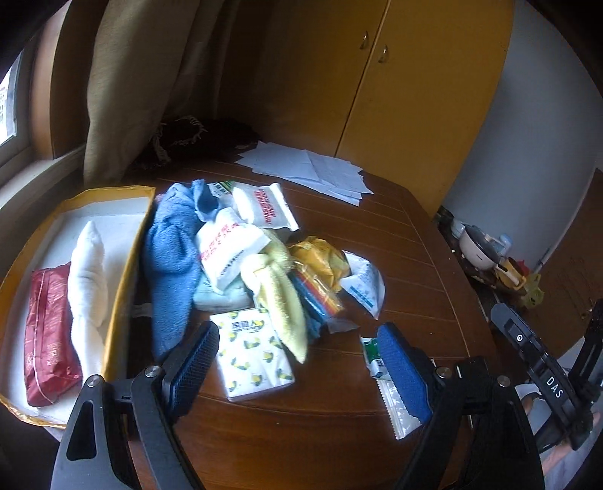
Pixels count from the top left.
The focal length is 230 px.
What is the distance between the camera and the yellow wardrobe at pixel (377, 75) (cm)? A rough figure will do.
around 47 cm
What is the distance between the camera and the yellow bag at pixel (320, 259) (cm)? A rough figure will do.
around 26 cm
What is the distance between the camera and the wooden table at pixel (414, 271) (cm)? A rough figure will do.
around 35 cm
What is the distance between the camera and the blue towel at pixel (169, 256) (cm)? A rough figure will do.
around 20 cm
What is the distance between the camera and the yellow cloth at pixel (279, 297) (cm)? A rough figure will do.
around 18 cm
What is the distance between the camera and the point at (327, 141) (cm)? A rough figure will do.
around 64 cm
